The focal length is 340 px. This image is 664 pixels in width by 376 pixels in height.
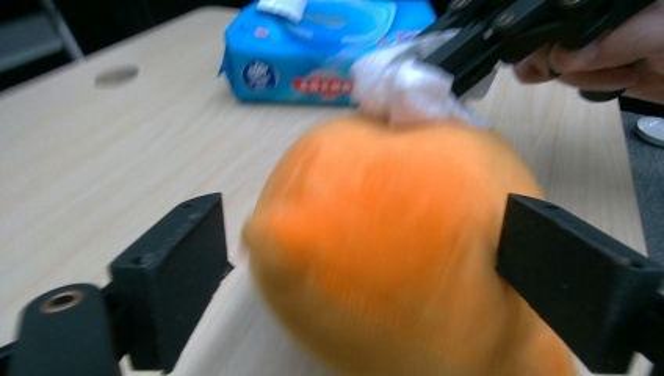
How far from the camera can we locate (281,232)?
0.106 meters

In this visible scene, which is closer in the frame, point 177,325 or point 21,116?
point 177,325

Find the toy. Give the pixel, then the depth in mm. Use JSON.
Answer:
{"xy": [392, 251], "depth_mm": 102}

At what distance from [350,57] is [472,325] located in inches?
9.67

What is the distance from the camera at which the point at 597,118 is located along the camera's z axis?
11.70 inches

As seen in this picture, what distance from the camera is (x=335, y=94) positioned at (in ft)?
1.017

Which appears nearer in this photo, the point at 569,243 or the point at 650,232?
the point at 569,243

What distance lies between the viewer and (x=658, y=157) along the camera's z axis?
47.22 inches

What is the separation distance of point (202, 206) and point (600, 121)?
34.4 centimetres

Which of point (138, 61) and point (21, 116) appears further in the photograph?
point (138, 61)

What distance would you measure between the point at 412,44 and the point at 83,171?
273mm

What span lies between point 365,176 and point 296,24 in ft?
0.843

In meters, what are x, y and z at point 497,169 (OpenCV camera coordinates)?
(0.052, -0.005, 0.106)

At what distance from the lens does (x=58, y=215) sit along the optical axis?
0.238 metres

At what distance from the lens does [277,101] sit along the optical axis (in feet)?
1.068

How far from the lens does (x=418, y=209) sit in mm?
105

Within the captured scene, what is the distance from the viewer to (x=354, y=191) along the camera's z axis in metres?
0.109

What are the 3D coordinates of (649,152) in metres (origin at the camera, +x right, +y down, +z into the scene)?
(1.154, -0.126, 1.219)
